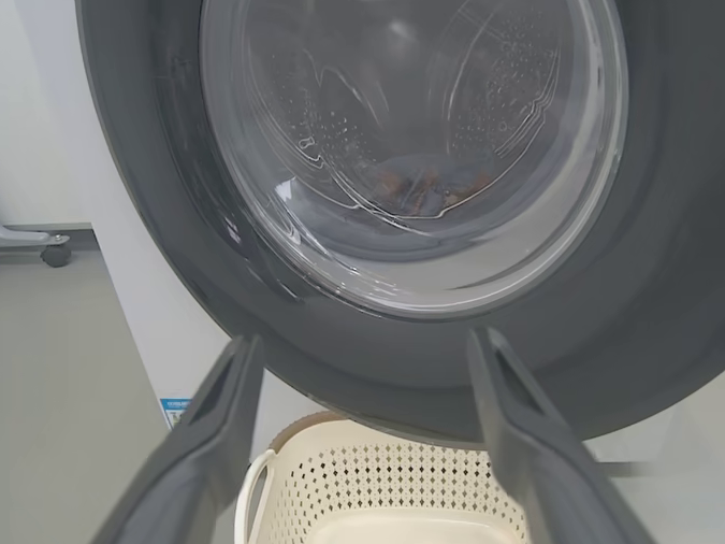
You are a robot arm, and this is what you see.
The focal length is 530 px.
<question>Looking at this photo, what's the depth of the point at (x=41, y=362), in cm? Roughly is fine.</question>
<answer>90</answer>
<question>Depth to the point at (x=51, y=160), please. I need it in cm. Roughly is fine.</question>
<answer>116</answer>
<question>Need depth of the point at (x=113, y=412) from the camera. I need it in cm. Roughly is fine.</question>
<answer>79</answer>
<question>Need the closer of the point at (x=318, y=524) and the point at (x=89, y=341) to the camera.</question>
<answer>point at (x=318, y=524)</answer>
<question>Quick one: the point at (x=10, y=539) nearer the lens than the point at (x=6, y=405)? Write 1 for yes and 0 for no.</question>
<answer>1</answer>
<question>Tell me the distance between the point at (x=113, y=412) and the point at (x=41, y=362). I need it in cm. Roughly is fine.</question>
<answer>22</answer>
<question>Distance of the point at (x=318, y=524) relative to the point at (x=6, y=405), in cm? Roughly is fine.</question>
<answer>57</answer>
